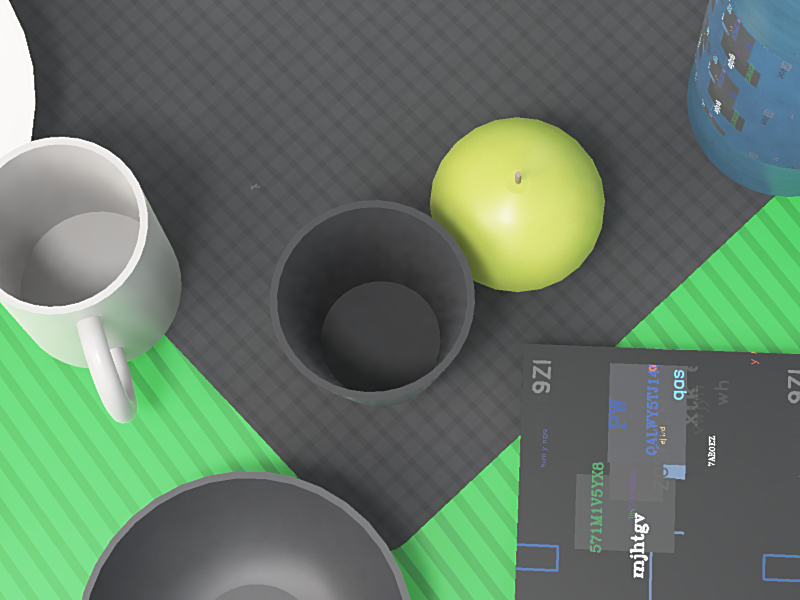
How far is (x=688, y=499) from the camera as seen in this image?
0.93 metres

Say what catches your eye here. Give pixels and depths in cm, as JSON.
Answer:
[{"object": "cup", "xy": [372, 301], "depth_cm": 96.3}]

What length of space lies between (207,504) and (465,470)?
4.37 inches

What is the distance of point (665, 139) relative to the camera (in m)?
0.98

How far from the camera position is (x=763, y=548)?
92.3 cm

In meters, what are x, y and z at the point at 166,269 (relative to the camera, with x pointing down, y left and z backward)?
(-0.013, 0.097, -0.929)

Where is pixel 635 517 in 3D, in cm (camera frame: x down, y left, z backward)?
(9.0, -9.7, -92.8)

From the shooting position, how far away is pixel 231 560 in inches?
36.94

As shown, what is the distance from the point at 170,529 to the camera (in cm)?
92.1

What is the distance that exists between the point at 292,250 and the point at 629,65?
0.19 metres

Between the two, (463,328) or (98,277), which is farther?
(98,277)

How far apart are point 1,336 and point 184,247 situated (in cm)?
8.8

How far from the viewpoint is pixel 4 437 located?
0.96 m

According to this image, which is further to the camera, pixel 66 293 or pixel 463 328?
pixel 66 293

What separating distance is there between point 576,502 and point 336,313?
13.1 centimetres

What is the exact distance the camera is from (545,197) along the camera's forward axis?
0.91 m

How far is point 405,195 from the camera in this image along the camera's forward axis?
3.210ft
